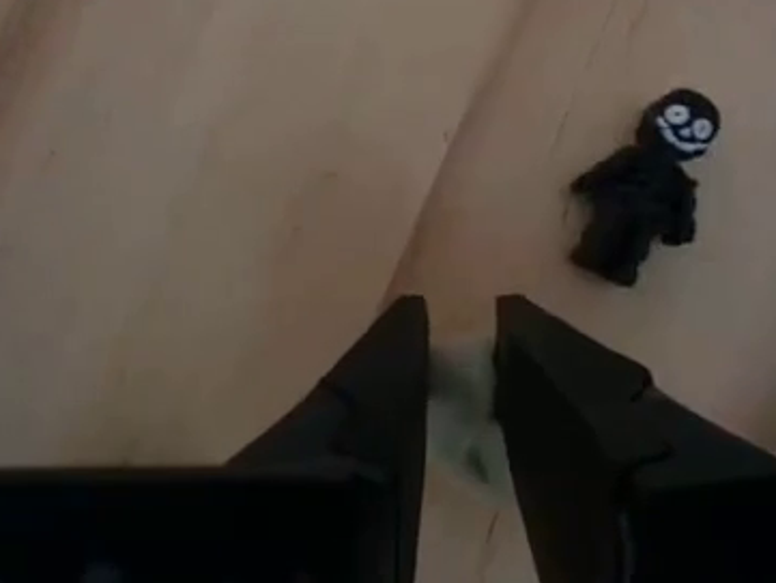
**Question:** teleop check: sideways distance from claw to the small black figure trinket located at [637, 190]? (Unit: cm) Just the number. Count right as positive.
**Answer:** 2.8

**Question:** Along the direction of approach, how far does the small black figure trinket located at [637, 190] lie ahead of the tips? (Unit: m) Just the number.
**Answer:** 0.016

